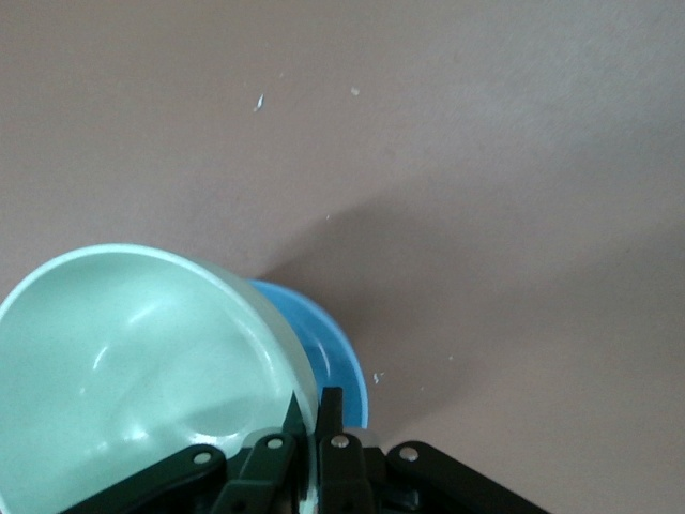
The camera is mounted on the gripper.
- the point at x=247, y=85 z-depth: 24.9 cm.
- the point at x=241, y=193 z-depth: 25.7 cm.
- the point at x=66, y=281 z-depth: 16.7 cm.
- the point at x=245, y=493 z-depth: 8.9 cm.
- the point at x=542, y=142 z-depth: 23.0 cm.
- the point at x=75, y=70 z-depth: 26.3 cm.
